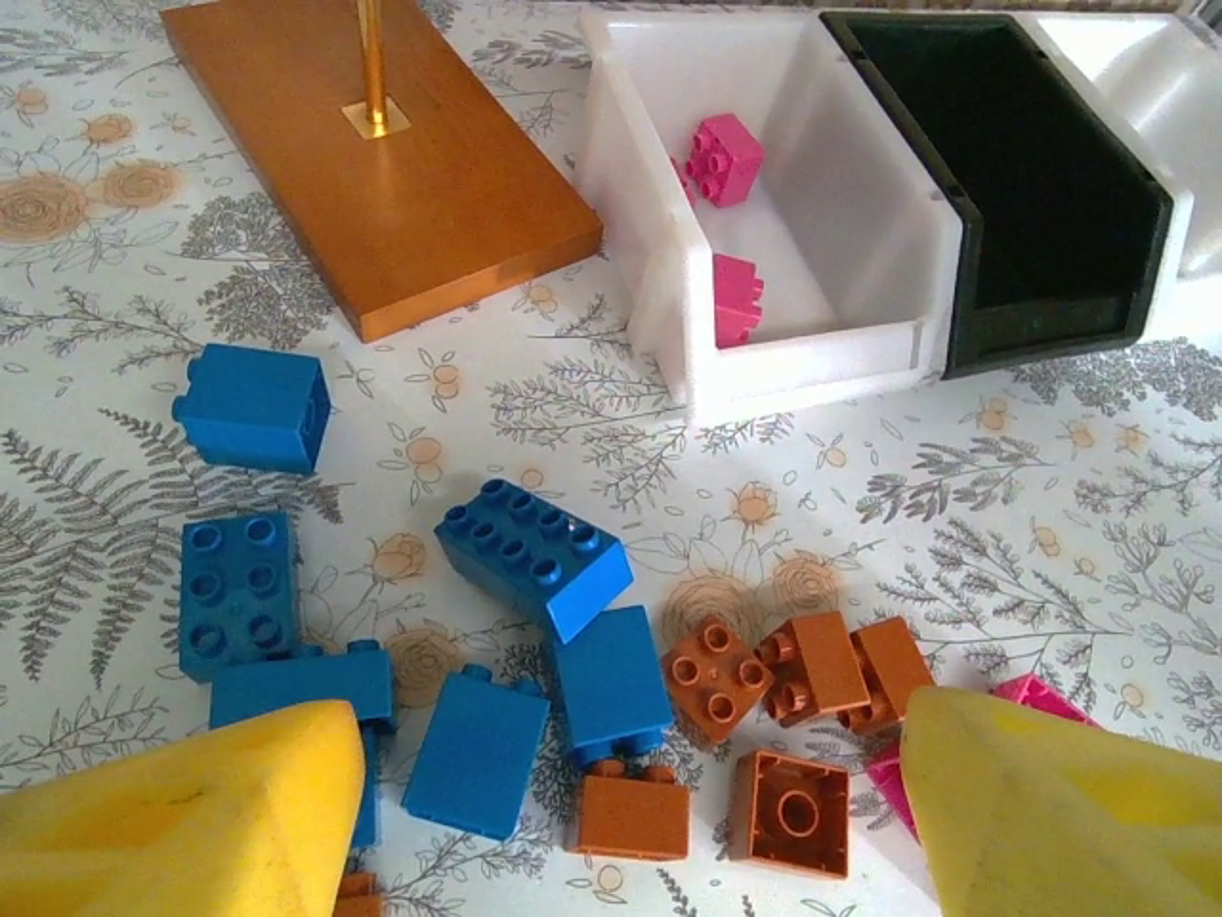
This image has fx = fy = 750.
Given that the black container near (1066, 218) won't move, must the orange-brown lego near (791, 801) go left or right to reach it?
Right.
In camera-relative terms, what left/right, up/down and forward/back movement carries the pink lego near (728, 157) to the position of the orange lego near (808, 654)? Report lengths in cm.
Right by 0.8 cm; down by 21.1 cm; back by 11.9 cm.
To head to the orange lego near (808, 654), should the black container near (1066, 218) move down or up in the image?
Down.
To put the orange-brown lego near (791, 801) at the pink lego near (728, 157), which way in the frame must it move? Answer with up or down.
Up.
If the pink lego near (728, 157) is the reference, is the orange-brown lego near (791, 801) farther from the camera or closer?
Closer.
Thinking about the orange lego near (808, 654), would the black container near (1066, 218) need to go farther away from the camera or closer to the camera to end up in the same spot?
Closer.
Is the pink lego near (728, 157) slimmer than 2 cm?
Nope.
